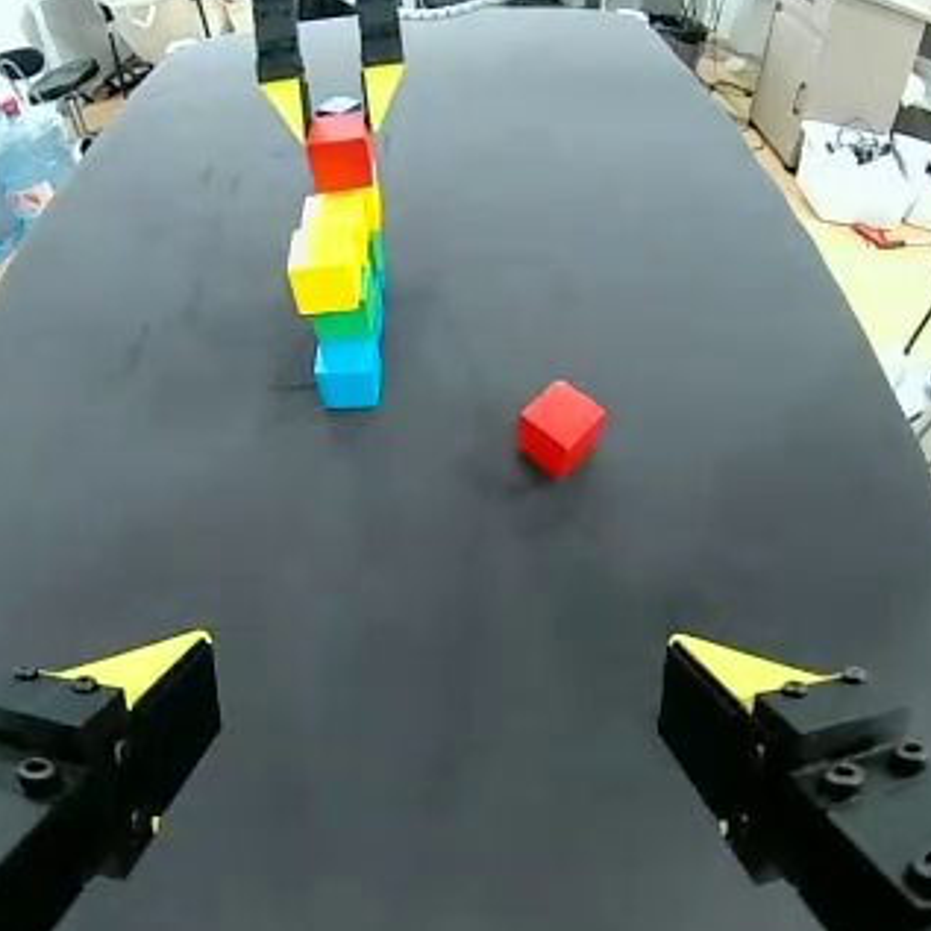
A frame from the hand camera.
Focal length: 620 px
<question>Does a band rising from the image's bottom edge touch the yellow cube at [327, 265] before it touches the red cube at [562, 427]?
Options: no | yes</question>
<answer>no</answer>
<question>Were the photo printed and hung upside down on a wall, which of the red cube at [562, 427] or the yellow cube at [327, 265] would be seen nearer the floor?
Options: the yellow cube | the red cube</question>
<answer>the yellow cube</answer>
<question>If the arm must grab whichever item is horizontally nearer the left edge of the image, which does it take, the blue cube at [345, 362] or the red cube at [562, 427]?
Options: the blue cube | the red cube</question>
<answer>the blue cube</answer>
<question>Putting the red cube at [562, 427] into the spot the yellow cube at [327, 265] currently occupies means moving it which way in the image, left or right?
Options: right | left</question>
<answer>left</answer>
